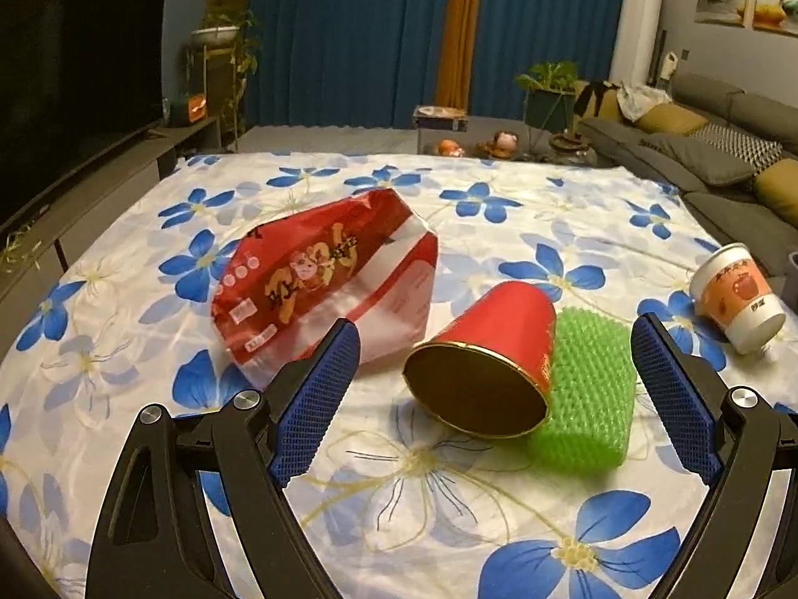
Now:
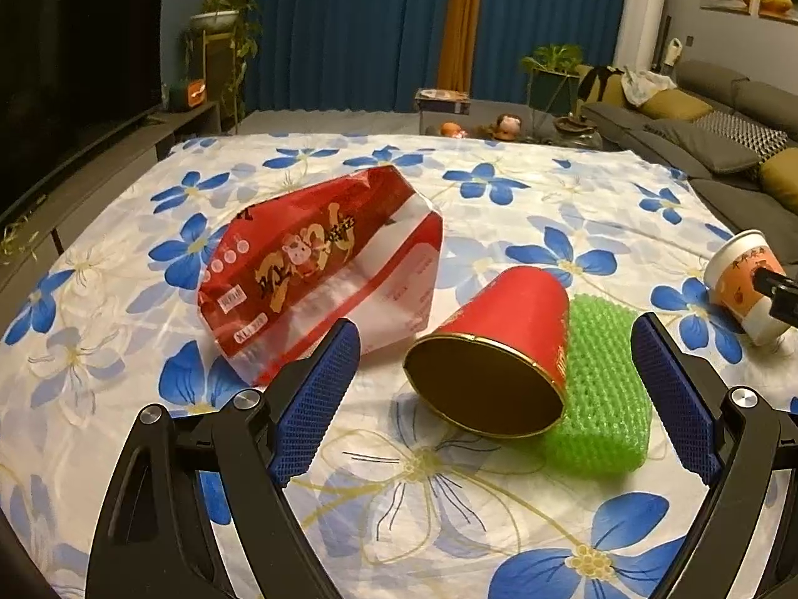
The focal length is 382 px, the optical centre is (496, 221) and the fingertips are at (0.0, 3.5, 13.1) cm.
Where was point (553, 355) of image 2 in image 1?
[539, 362]
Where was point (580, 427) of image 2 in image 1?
[563, 427]
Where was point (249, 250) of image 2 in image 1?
[259, 266]
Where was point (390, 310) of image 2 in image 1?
[391, 322]
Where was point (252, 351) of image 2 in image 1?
[262, 359]
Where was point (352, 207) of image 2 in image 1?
[355, 226]
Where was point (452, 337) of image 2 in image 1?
[446, 345]
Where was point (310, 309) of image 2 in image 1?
[316, 321]
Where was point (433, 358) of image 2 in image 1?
[429, 364]
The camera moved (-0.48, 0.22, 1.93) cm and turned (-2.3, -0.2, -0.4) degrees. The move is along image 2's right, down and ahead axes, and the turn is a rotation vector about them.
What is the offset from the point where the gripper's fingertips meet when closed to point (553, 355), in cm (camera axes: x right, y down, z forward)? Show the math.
In image 1: (539, 362)
Lens distortion: too large to triangulate
Depth: about 16.2 cm
Right of the camera: about 2.6 cm
Down from the camera: about 6.0 cm
Offset = (right, down, depth) - fingertips = (2.6, 6.0, 16.2) - (0.0, 3.5, 13.1) = (2.6, 2.5, 3.1) cm
Is that point where the fingertips would close? no
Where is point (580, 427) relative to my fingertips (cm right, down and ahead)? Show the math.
In image 1: (563, 427)
Lens distortion: large, but it mostly cancels out here
With the camera's turn undone = (563, 427) rotated by (2.3, 0.2, 0.4) degrees = (562, 408)
Parallax in y = 408 - 427 = -19 px
Pixels from centre = 408 - 221 = 187 px
Depth = (focal length * move down - pixels from centre * move ahead) / parallax = (382 * 0.22 - 187 * 1.93) / (-19) = (84.04 - 360.91) / (-19) = -276.87 / (-19) = 14.6 cm
Right of the camera: about 3.7 cm
Down from the camera: about 8.9 cm
Offset = (right, down, depth) - fingertips = (3.7, 8.9, 14.6) - (0.0, 3.5, 13.1) = (3.7, 5.4, 1.5) cm
Is that point where the fingertips would close? no
